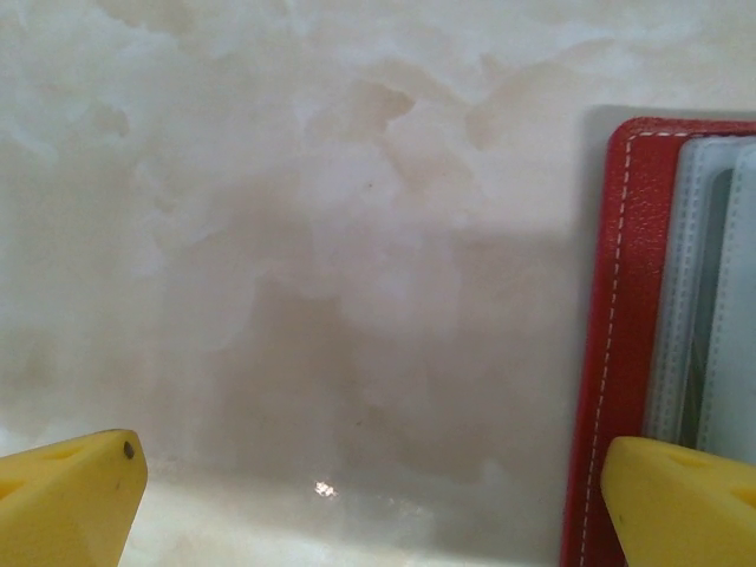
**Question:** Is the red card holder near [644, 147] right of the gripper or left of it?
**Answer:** right

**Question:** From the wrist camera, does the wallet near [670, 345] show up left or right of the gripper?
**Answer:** right

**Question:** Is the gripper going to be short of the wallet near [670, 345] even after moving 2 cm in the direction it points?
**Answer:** no

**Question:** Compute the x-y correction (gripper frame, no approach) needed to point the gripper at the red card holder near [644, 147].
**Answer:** 5.3 cm right / 5.7 cm up

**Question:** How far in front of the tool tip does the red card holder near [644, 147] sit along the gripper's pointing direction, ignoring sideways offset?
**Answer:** 2.4 cm

